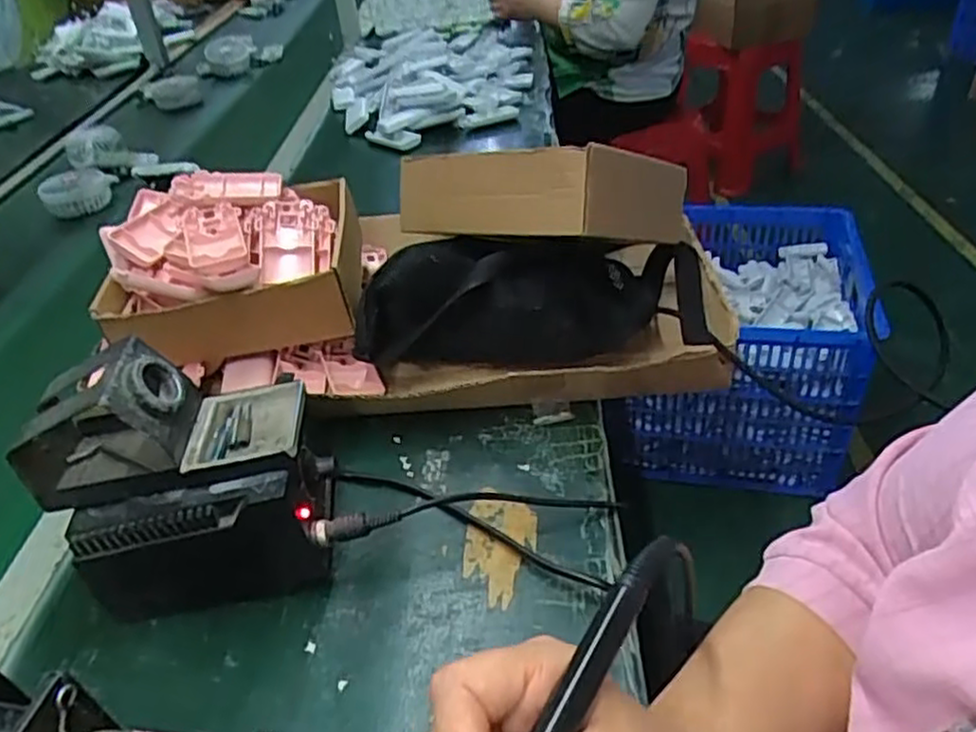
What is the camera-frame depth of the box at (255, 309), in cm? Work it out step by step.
Edges: (88, 312), (362, 247)
Physical size across the view: about 25.8 cm
Size in pixels = sqrt((362 - 88)^2 + (312 - 247)^2) = 282 px
Focal length: about 720 px
Depth = focal length * physical size / size in pixels = 720 * 25.8 / 282 = 65.9 cm
